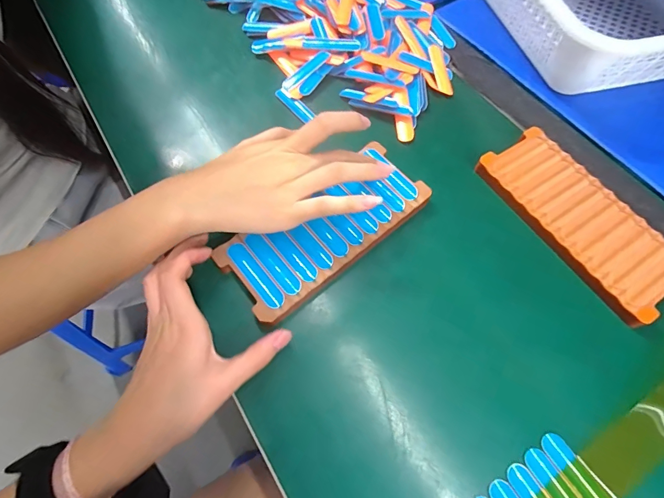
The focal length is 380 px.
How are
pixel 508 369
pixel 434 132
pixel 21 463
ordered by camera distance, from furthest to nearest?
1. pixel 434 132
2. pixel 508 369
3. pixel 21 463

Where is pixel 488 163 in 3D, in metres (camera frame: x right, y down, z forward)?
(0.140, -0.077, 0.335)

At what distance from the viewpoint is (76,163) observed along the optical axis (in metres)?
0.47

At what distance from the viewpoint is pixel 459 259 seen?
311 millimetres

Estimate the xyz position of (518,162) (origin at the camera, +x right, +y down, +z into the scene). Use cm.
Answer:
(16.7, -7.8, 33.5)

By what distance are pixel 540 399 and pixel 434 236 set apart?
0.450 ft

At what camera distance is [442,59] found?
397 mm

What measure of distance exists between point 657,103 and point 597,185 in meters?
0.16

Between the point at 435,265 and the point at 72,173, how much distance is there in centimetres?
44.6

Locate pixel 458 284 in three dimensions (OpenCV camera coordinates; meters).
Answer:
(0.101, 0.028, 0.305)

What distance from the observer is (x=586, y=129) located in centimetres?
37.1

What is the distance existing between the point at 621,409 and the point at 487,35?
39.1 centimetres

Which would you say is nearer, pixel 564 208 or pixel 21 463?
pixel 21 463

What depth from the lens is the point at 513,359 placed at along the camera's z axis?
0.923 ft

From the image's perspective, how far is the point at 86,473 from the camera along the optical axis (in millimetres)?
225

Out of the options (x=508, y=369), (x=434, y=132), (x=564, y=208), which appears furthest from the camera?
(x=434, y=132)

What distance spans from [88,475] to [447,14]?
539 mm

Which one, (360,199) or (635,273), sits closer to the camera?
(360,199)

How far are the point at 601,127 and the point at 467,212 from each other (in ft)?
0.61

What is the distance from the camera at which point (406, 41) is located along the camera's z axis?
39.9 centimetres

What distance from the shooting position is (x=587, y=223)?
0.31 meters

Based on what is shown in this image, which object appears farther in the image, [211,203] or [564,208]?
[564,208]

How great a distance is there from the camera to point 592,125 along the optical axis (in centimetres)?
37.6
